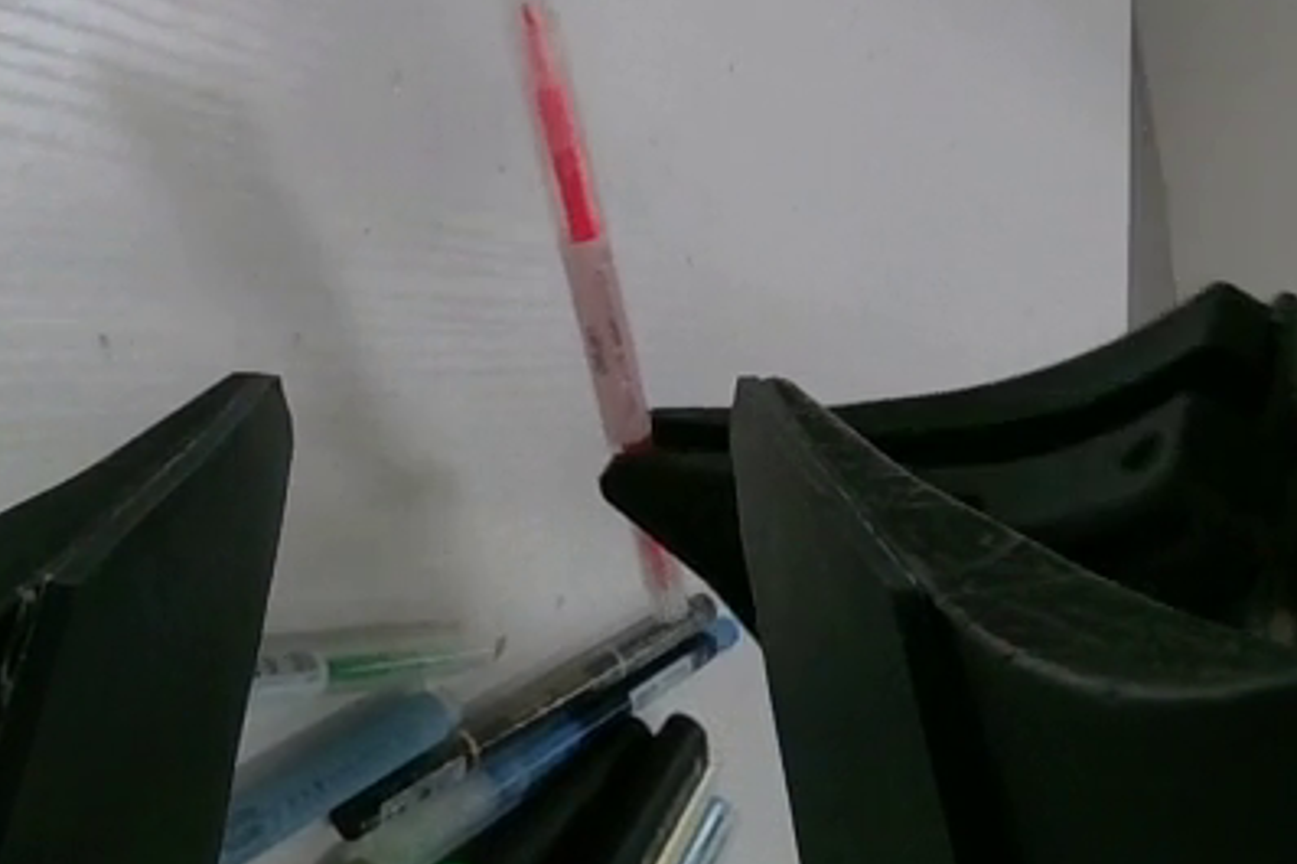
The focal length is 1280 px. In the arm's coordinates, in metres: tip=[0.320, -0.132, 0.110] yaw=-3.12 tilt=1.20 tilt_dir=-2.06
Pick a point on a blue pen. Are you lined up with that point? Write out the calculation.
Blue pen: pixel (356, 748)
Going straight down, the gripper lands at: (45, 384)
Offset right in the picture ≈ 0.068 m
Offset up in the picture ≈ -0.076 m
Picture right, in the arm's axes = (cos(yaw), sin(yaw)) = (cos(-3.12), sin(-3.12)) = (-1.000, -0.022)
Picture up, in the arm's axes = (-sin(yaw), cos(yaw)) = (0.022, -1.000)
Move = offset right × picture right + offset up × picture up = 0.068 × (-1.000, -0.022) + (-0.076) × (0.022, -1.000) = (-0.070, 0.075) m
Target = tip + move = (0.320, -0.132) + (-0.070, 0.075) = (0.250, -0.057) m
Length of the move = √((-0.070)² + 0.075²) = 0.103 m
Lined up (within 0.02 m)? 0.103 ≥ 0.02, so no
